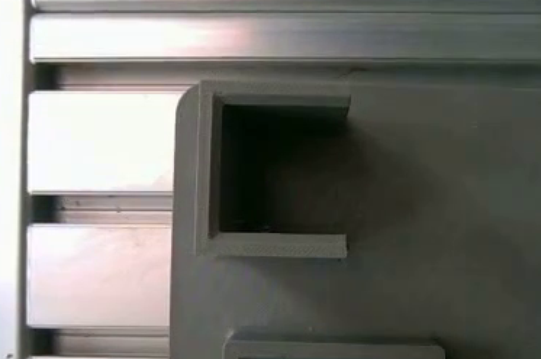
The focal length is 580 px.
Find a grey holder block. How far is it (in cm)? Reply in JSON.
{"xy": [255, 126], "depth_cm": 15.3}
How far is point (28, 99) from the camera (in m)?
0.172
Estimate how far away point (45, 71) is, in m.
0.176
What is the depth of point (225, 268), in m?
0.163
